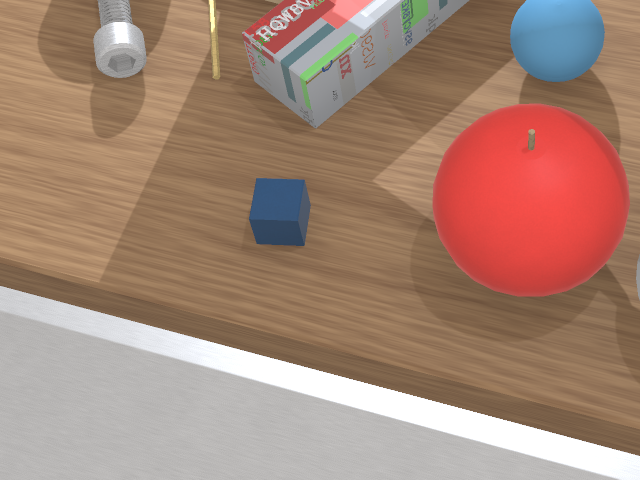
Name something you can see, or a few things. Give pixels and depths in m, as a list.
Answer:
- ball [557, 38]: 0.549 m

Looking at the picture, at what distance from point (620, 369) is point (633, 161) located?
0.104 meters

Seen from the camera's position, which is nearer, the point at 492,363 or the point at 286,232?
the point at 492,363

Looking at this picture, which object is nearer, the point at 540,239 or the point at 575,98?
the point at 540,239

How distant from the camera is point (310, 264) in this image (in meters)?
0.546

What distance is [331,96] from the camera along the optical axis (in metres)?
0.578

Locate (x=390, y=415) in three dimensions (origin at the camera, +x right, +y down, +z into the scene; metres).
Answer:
(0.067, 0.167, 1.178)

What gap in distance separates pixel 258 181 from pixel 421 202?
0.074m

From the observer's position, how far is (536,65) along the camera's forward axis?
1.837 feet

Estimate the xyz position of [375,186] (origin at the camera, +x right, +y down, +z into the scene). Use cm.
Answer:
(2.5, -2.4, 56.4)

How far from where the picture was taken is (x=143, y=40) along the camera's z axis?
2.008 ft

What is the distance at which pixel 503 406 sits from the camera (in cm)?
51.4

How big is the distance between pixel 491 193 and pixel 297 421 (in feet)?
2.440

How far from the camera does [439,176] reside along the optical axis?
19.64 inches

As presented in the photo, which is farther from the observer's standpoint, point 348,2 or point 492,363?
point 348,2

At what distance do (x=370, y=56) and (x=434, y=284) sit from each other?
0.390 feet

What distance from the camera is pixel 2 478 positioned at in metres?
1.194

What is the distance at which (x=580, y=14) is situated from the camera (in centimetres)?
55.0
